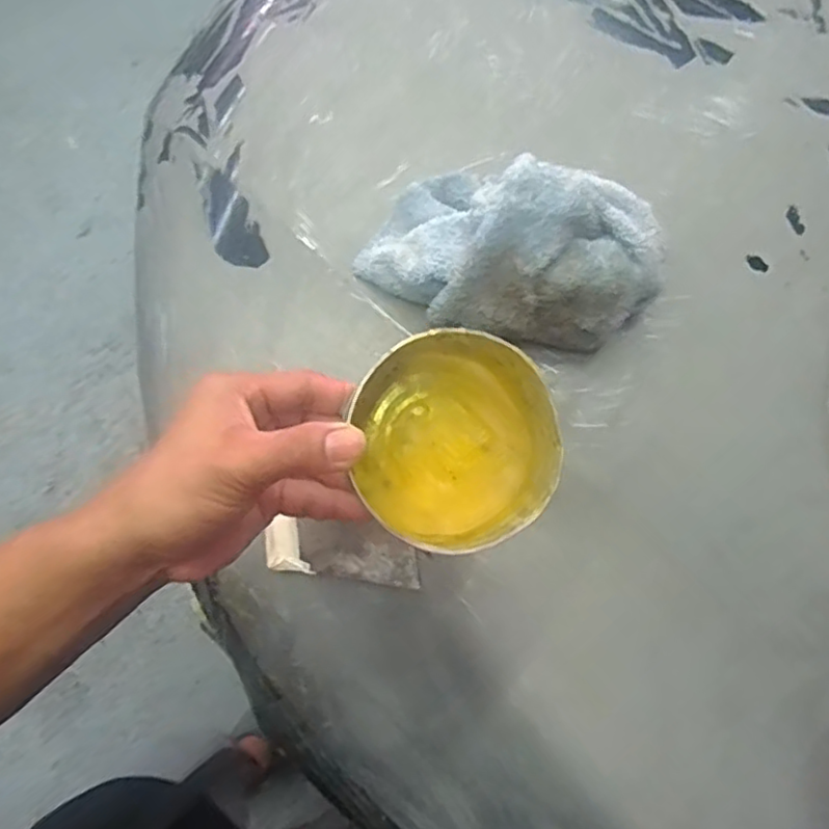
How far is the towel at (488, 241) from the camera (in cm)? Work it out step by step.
Opposite edges: (382, 225), (661, 286)
Real size ≈ 19.1 cm
Apparent size = sqrt((661 - 382)^2 + (286 - 225)^2) = 286 px
Focal length ≈ 690 px
Distance from the camera = focal length * real size / apparent size = 690 * 19.1 / 286 = 46.1 cm
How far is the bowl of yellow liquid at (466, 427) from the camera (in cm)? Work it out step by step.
Opposite edges: (452, 328), (452, 554)
Real size ≈ 11.1 cm
Apparent size = 554 - 328 = 226 px
Distance from the camera = focal length * real size / apparent size = 690 * 11.1 / 226 = 33.9 cm
